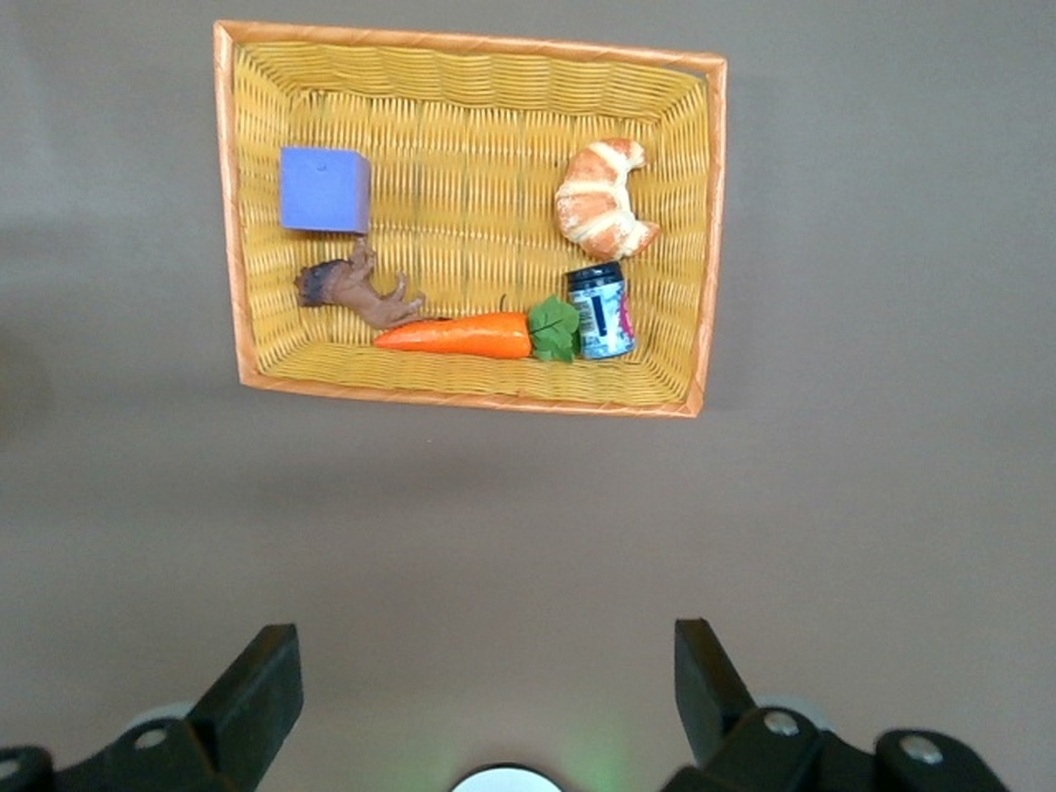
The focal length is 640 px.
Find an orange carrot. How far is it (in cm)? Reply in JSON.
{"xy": [497, 334], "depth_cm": 55.2}
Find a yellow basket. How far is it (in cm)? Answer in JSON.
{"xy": [467, 124], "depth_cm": 54.7}
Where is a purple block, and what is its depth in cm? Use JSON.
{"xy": [324, 182], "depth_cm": 50.0}
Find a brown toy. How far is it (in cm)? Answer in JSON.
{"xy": [339, 281], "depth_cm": 54.7}
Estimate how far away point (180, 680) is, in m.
0.659
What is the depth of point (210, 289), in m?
0.581
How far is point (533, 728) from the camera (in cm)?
66.4
